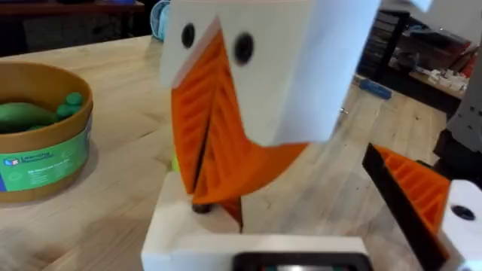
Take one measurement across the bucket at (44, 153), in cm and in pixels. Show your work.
Actual size ≈ 14.4 cm
Opposite edges: (46, 65), (46, 196)
Size in the image = 196 - 65 = 131 px
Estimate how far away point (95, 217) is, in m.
0.294
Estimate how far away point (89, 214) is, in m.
0.294
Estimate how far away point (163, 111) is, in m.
0.477
